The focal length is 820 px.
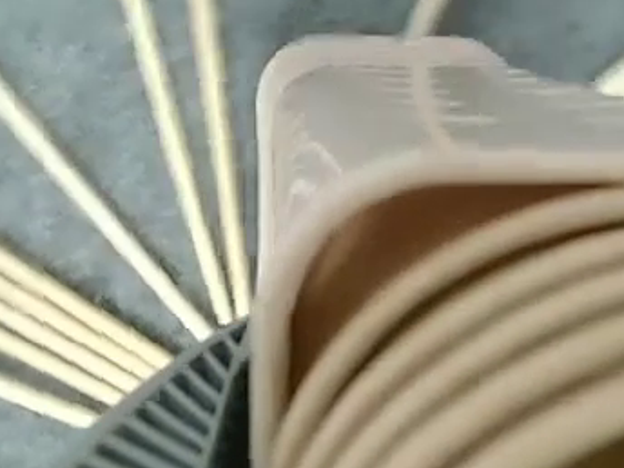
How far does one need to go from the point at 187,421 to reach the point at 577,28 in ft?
0.527

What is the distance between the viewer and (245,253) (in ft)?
0.809

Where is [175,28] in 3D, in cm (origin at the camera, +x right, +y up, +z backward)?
(-3.9, 5.8, -23.3)

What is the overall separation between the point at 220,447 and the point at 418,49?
15.0 centimetres

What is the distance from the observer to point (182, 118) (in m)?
0.240

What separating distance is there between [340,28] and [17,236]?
0.385ft

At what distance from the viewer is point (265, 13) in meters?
0.227

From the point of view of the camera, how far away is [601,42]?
214 millimetres

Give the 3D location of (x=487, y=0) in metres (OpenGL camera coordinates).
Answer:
(0.047, 0.063, -0.217)

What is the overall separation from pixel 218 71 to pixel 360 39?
0.137ft

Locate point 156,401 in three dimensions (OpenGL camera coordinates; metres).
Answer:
(-0.020, -0.021, -0.107)

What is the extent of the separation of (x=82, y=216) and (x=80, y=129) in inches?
1.04

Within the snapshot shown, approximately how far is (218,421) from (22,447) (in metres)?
0.197

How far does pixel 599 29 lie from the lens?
0.214 meters

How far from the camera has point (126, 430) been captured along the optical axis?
10.1 cm

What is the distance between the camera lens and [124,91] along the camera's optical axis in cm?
24.1

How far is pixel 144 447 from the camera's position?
0.099m

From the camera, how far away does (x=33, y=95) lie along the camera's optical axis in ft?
0.806
